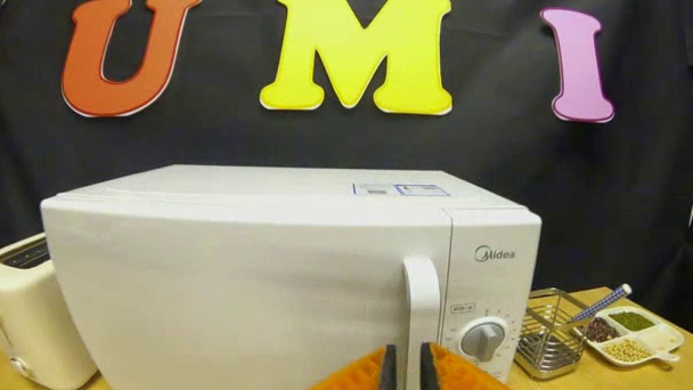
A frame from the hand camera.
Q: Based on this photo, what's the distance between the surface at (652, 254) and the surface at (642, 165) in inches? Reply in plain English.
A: Roughly 11.1 inches.
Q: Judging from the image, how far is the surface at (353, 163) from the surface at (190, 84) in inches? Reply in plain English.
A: About 13.5 inches apart.
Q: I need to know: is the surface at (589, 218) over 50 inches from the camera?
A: No.
